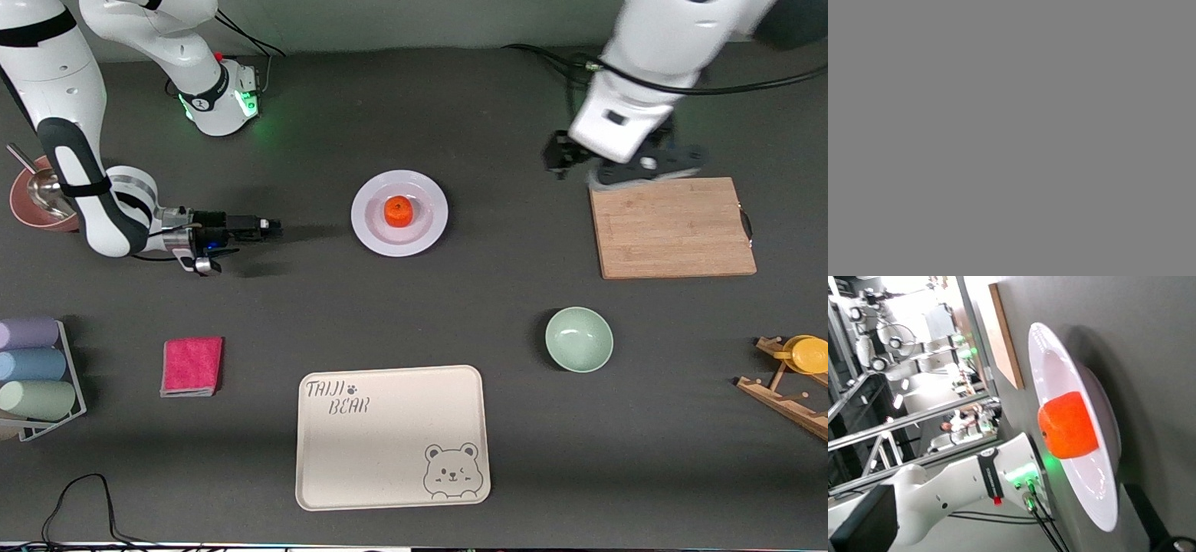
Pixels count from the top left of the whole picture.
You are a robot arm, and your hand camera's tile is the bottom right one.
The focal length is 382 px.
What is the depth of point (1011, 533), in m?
0.947
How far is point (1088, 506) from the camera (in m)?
0.414
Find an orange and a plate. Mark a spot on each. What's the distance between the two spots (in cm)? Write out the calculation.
Orange: at (1066, 426), depth ≈ 36.2 cm
Plate: at (1102, 505), depth ≈ 37.0 cm
Difference in the image plane ≈ 8.6 cm
Depth difference = 37.0 - 36.2 = 0.8 cm
Distance = √(difference in the image plane² + depth difference²) = √(8.6² + 0.8²) = 8.6 cm
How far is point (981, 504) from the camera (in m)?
1.022
